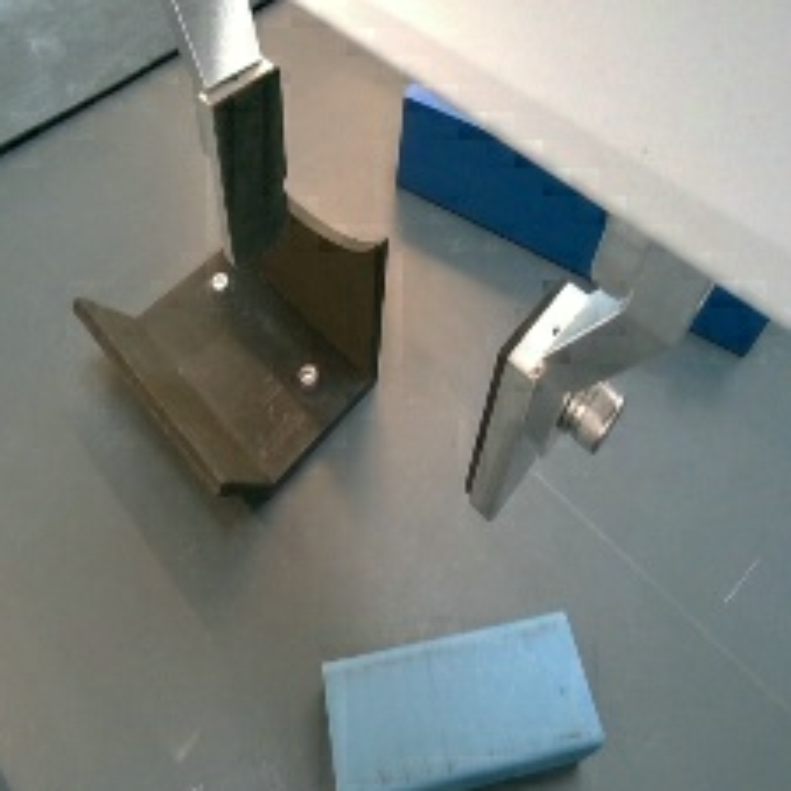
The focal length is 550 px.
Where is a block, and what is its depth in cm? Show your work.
Pixel: (453, 715)
Edges: (333, 742), (584, 679)
Span in the image = √((584 - 333)² + (742 - 679)²) = 259 px
Physical span ≈ 9.8 cm
Depth = focal length · physical span / span in the image = 550 · 9.8 / 259 = 20.8 cm
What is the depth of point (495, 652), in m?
0.213
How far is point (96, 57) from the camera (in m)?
0.416
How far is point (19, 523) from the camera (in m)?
0.264
